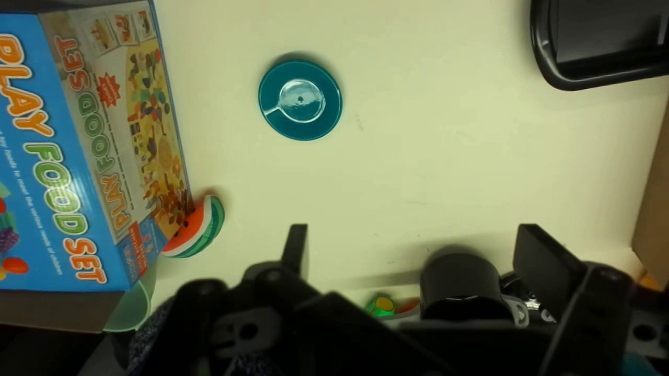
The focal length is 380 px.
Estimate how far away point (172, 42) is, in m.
0.447
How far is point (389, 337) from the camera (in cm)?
8.3
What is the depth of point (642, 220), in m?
0.479
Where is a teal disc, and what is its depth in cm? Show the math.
Pixel: (298, 93)
Edge pixels: (270, 70), (330, 130)
Size in pixels = √((330 - 270)² + (130 - 70)²) = 85 px
Actual size ≈ 9.8 cm
Depth = focal length × actual size / size in pixels = 380 × 9.8 / 85 = 43.8 cm
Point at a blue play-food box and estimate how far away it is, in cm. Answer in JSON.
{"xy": [96, 201], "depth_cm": 36.6}
